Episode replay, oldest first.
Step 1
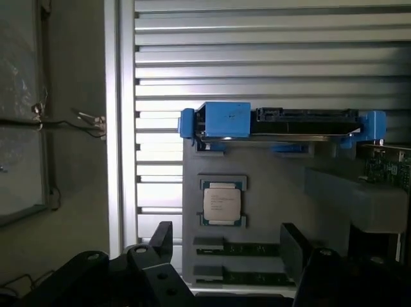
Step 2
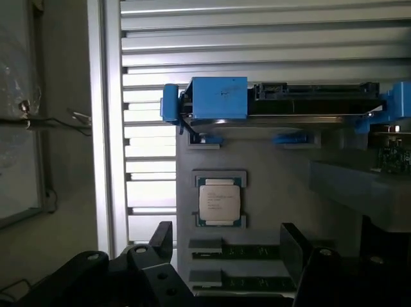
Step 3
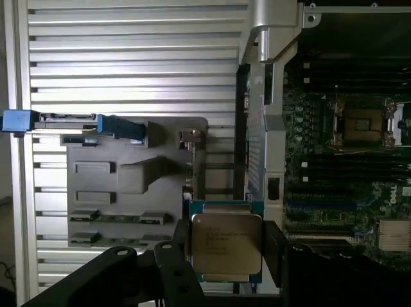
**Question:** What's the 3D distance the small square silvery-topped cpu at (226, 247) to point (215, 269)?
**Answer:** I get 1.4 cm.

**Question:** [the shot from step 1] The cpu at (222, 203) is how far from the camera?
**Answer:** Roughly 28.9 cm from the viewpoint.

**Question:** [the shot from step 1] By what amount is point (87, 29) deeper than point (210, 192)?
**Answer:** Approximately 81.3 cm.

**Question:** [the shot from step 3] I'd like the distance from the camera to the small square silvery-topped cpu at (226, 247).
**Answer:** The camera is 13.8 cm from the small square silvery-topped cpu at (226, 247).

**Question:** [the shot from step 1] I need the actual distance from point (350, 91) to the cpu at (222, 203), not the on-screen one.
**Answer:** Roughly 20.0 cm.

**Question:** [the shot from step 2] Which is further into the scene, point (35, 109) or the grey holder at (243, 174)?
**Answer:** Point (35, 109) is farther.

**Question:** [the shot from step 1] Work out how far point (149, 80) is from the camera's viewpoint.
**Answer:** That's 30.8 cm.

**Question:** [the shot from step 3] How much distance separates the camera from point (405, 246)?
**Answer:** I'd estimate 36.1 cm.

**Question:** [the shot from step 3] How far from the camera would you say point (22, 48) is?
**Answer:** Around 39.2 cm.

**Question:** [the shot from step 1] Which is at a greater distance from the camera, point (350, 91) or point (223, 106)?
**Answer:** point (350, 91)

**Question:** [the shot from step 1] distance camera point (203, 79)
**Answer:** Depth: 30.4 cm.

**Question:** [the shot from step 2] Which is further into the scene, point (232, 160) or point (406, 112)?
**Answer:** That's point (232, 160).

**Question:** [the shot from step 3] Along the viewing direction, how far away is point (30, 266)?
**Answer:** I'd say 41.2 cm.

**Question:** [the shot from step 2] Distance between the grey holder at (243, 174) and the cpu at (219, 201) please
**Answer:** Around 3.8 cm.

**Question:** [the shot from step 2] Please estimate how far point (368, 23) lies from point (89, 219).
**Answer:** Roughly 118.9 cm in a straight line.

